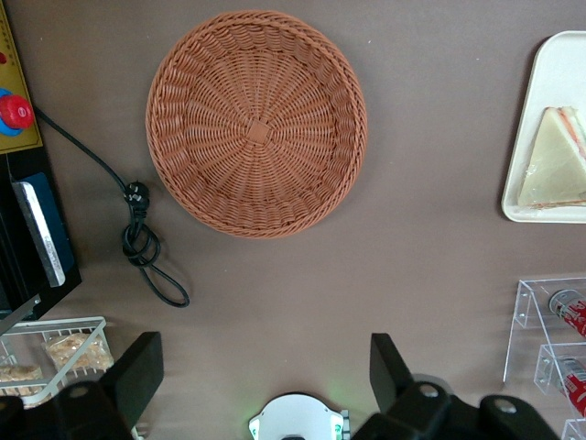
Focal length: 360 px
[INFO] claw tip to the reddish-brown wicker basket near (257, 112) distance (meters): 0.396
